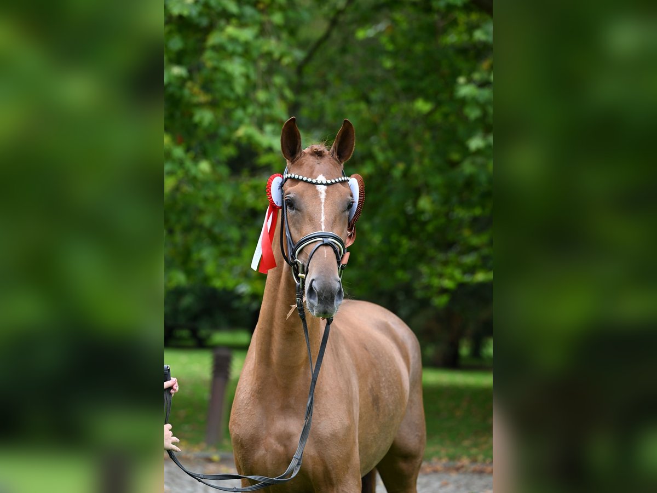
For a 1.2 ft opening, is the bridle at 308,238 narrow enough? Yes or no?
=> Yes
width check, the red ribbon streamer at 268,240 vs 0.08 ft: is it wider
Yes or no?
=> Yes
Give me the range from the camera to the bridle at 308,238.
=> About 11.6 ft
